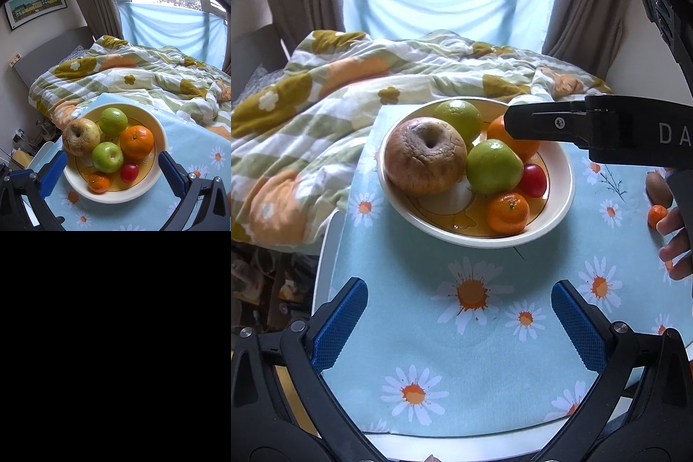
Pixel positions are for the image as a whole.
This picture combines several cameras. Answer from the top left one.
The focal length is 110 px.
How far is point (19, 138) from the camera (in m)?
0.947
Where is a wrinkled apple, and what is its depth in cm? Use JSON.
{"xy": [81, 136], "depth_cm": 17.6}
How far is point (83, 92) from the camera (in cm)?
65.2
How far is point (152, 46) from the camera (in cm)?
106.3
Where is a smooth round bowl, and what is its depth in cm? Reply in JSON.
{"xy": [162, 142], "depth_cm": 17.2}
